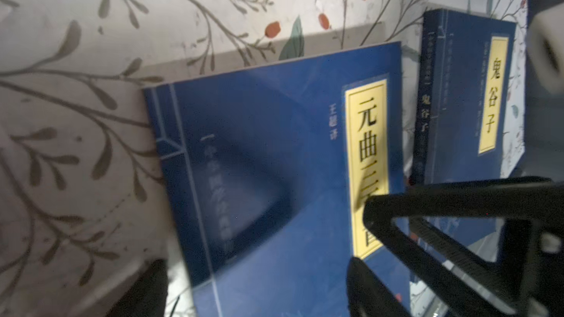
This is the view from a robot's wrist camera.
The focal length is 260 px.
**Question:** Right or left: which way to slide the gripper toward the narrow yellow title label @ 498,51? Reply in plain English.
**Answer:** Relative to the end effector, the narrow yellow title label @ 498,51 falls on the right.

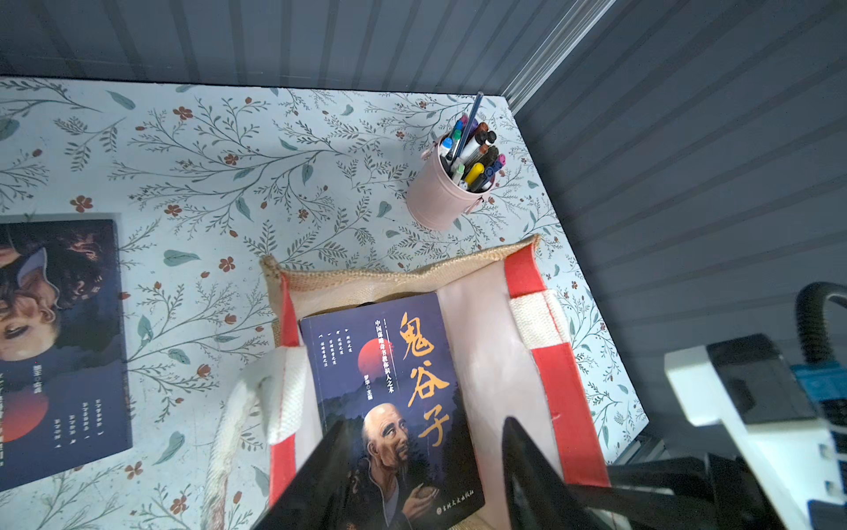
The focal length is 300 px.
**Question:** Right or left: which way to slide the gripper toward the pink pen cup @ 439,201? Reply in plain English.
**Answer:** Relative to the end effector, the pink pen cup @ 439,201 falls on the right.

